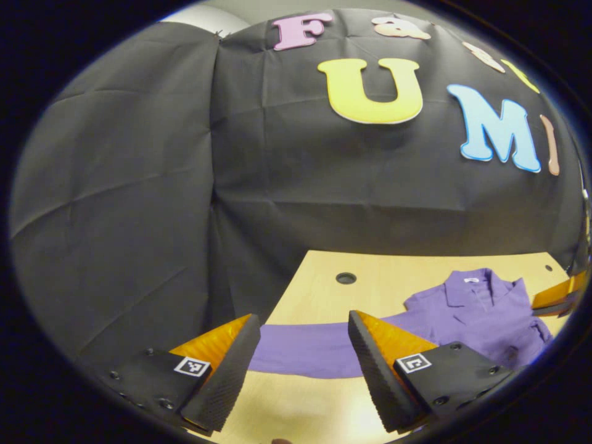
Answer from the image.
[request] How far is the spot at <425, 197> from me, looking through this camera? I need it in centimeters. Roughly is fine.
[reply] 53cm
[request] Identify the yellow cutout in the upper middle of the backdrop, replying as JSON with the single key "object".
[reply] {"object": "letter U"}
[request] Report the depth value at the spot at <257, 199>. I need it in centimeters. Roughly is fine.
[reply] 75cm
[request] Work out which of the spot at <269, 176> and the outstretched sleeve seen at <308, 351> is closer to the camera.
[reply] The outstretched sleeve seen at <308, 351>
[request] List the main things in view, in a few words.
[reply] purple shirt, wooden table, black cloth backdrop, colourful letters, gripper fingers
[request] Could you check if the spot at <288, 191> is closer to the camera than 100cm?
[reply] Yes
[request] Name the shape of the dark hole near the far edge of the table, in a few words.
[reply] round, looking oval at this angle
